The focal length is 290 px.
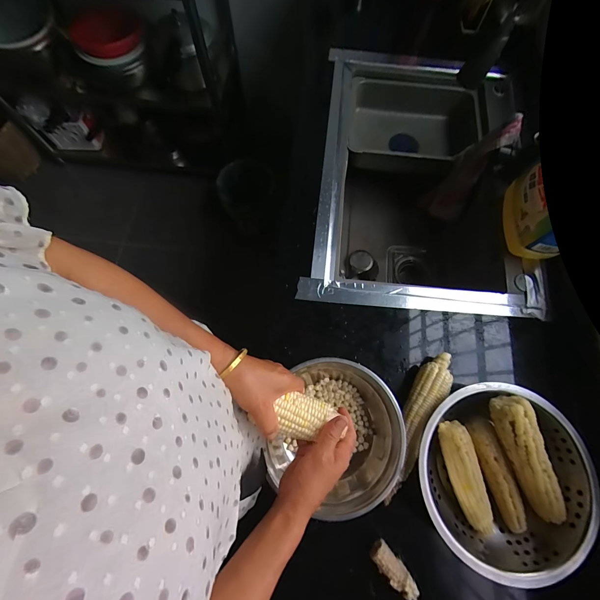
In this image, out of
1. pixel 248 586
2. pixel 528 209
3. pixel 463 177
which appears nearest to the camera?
pixel 248 586

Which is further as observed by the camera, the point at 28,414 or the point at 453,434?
the point at 453,434

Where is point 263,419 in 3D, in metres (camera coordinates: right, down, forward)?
(-0.042, 0.140, 0.341)

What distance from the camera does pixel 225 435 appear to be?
25.9 centimetres

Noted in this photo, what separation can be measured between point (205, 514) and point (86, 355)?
0.121 m

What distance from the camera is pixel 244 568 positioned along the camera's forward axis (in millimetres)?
297

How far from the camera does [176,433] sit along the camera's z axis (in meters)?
0.183

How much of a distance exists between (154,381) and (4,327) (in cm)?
7.8

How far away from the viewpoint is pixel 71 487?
127 mm

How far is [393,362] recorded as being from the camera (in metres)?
0.547

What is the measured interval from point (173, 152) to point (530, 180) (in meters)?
1.561

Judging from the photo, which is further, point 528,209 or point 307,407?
point 528,209

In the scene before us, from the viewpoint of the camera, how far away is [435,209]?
2.675ft

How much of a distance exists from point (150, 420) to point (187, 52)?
1.439 metres

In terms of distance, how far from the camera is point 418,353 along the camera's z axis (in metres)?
0.564

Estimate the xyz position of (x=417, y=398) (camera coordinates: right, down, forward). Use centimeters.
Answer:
(19.9, 16.7, 49.1)

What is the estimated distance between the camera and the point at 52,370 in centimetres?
14.1

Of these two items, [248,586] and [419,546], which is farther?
[419,546]

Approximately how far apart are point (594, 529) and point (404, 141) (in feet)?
2.968

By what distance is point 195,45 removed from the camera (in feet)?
3.721

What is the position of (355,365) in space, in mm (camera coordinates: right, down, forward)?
(92, 108, 479)

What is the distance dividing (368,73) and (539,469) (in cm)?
97.1

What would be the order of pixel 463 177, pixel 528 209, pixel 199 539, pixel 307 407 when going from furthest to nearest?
pixel 463 177 → pixel 528 209 → pixel 307 407 → pixel 199 539
